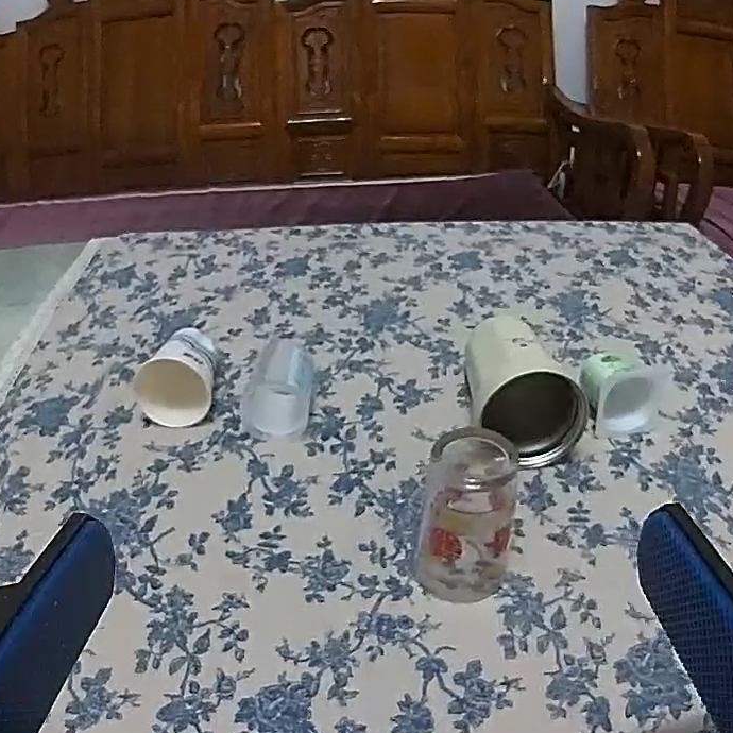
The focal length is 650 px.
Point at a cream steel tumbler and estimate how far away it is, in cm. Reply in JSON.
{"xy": [526, 390], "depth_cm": 51.8}
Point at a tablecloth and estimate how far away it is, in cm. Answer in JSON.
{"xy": [337, 692], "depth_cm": 34.4}
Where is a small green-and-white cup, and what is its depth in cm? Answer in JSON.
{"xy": [620, 392], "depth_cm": 54.0}
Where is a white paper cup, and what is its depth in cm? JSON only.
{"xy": [176, 378], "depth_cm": 54.9}
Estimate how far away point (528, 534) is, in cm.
45.5
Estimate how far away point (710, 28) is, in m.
1.497
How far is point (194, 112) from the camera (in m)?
1.526
